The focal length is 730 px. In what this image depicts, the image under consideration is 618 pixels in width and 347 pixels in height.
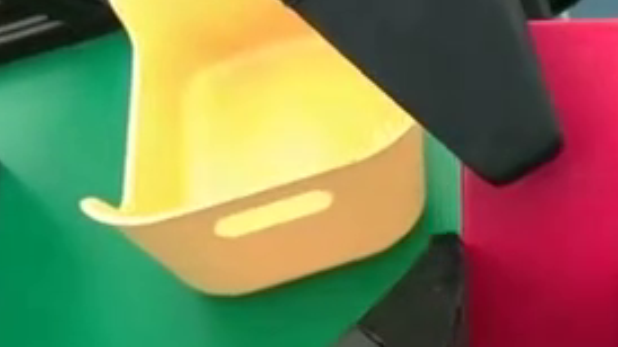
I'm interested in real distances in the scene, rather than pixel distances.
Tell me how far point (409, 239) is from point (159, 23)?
0.192m

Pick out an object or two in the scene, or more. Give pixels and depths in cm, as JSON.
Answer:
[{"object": "red block", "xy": [549, 260], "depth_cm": 9.4}]

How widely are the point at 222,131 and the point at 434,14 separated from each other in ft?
1.112

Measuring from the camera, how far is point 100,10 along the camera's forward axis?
51.7cm

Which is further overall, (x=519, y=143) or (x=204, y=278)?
(x=204, y=278)

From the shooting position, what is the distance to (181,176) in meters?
0.399

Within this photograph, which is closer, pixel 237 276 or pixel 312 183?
pixel 312 183

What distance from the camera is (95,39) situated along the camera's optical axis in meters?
0.532

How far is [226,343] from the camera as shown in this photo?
0.342 m

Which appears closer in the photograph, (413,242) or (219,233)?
(219,233)

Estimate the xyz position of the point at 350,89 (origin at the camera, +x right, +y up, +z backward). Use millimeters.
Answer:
(25, 49, -419)

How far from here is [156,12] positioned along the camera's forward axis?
425 mm

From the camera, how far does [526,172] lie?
0.293ft

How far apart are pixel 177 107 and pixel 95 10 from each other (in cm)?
13.1

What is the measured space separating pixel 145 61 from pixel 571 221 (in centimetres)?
34.5

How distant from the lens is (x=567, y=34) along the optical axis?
0.093m

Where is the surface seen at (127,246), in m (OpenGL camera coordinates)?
(-0.088, -0.036, -0.398)

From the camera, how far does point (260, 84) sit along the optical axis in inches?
17.49
